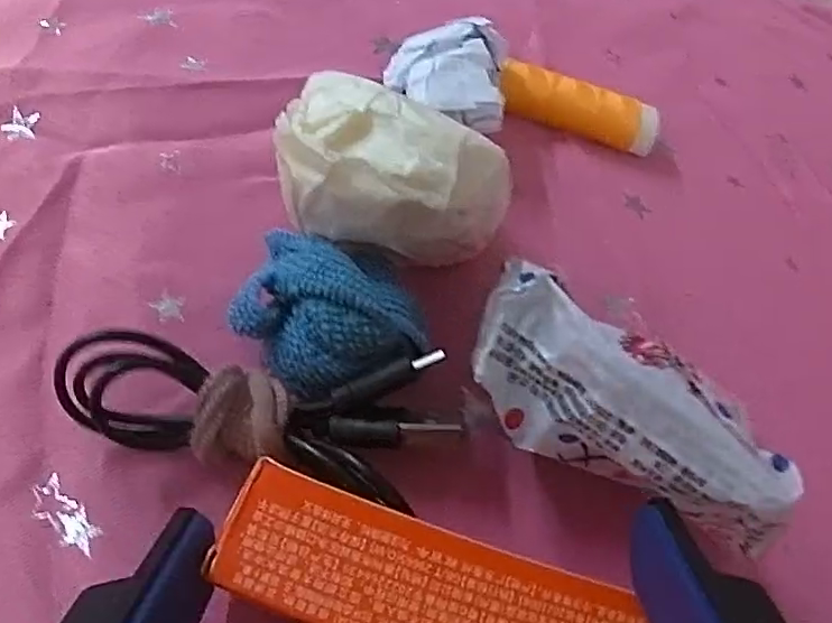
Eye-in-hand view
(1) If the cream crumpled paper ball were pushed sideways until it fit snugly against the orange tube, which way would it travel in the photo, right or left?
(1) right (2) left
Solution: 1
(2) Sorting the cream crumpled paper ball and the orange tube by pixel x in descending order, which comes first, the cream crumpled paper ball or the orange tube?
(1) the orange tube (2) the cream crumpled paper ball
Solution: 1
